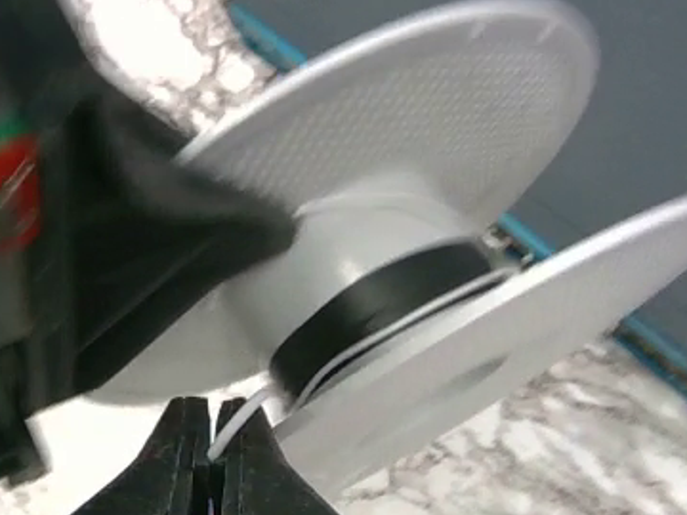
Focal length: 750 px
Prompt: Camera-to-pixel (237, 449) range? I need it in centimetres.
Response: Around 10.7 cm.

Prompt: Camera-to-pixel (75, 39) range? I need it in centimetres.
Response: Around 10.0 cm.

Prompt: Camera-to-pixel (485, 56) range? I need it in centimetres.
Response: Around 20.4 cm.

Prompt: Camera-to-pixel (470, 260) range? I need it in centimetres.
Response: Around 21.9 cm.

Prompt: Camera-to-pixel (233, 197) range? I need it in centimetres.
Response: Around 17.6 cm.

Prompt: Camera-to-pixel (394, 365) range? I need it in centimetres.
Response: Around 15.5 cm.

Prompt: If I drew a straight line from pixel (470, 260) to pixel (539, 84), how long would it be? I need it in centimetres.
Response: 6.0 cm

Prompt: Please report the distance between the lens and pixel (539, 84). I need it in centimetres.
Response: The camera is 23.7 cm from pixel (539, 84).

